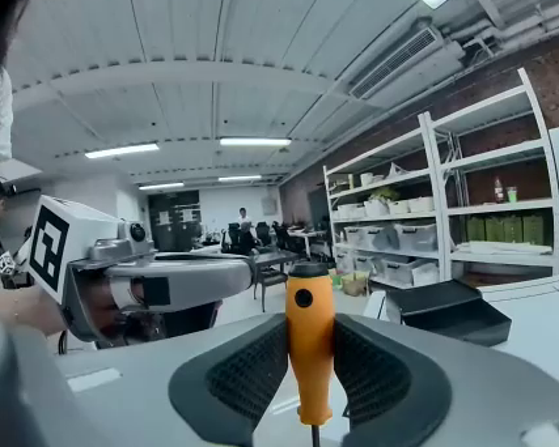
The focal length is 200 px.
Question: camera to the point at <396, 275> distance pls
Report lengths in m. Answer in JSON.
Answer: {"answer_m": 2.05}

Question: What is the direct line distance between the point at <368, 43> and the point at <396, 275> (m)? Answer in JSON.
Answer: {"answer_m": 2.67}

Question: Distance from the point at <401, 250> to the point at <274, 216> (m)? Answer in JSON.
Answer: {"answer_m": 3.92}

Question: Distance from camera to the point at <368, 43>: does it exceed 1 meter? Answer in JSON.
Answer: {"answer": true}

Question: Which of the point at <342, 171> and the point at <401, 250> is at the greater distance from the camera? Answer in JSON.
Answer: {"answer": "point at <342, 171>"}

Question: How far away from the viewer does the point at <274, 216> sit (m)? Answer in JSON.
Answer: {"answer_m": 5.53}

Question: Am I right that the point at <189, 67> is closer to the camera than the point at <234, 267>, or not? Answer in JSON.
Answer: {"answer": false}

